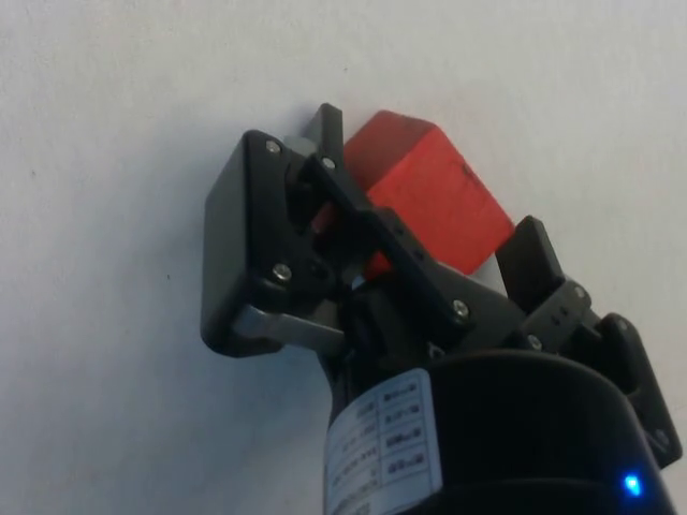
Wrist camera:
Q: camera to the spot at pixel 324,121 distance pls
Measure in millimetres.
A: 215 millimetres
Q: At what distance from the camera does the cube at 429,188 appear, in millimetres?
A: 205 millimetres
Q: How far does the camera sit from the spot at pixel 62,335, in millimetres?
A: 230 millimetres
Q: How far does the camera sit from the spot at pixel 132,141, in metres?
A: 0.22 metres
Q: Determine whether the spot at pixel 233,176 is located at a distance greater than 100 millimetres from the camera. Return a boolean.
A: True
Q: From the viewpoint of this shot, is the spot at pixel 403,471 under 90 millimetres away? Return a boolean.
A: False
